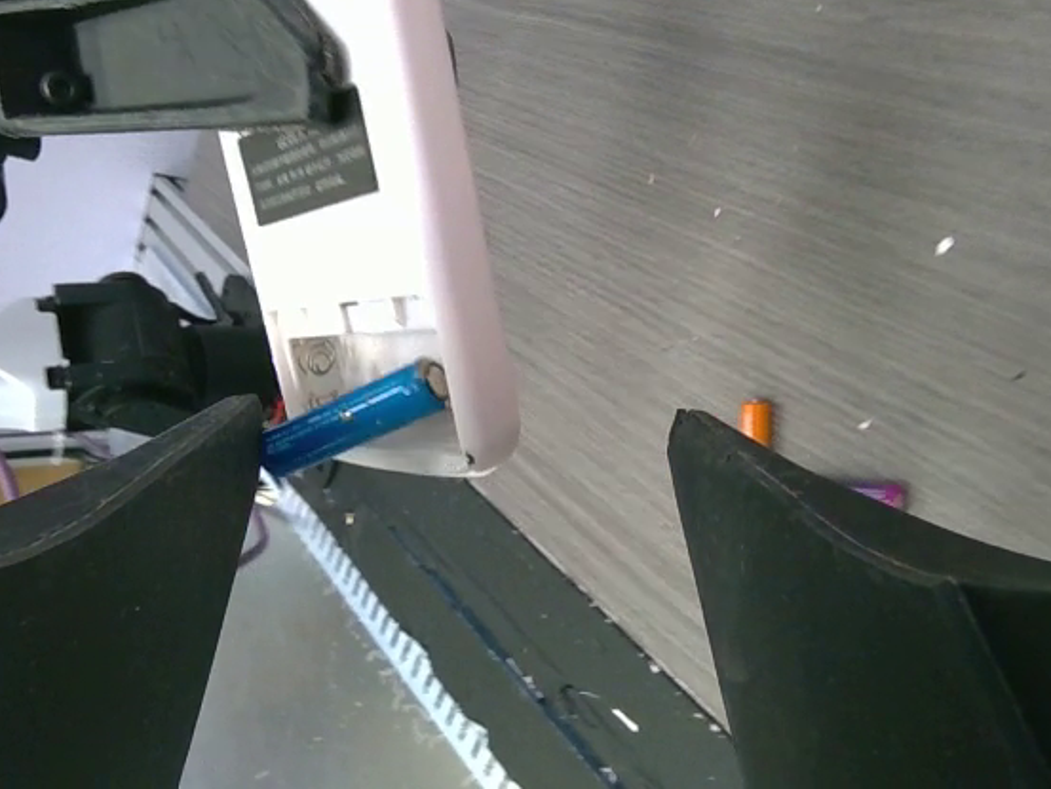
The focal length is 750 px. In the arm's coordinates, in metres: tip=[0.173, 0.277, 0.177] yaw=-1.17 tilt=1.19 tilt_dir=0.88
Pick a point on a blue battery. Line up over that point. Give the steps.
Blue battery: pixel (352, 419)
Where the gripper would land: (821, 416)
Offset right in the image: about 0.000 m
Offset up in the image: about 0.001 m
Image right, in the arm's axes = (cos(yaw), sin(yaw)) = (cos(-1.17), sin(-1.17)) = (0.390, -0.921)
Image up, in the arm's axes = (-sin(yaw), cos(yaw)) = (0.921, 0.390)
Move = offset right * image right + offset up * image up = 0.000 * (0.390, -0.921) + 0.001 * (0.921, 0.390) = (0.001, 0.000) m
New position = tip + move = (0.173, 0.277) + (0.001, 0.000) = (0.174, 0.277) m
Length of the move = sqrt(0.001^2 + 0.000^2) = 0.001 m
Lined up already (within 0.02 m)? 0.001 < 0.02, so yes
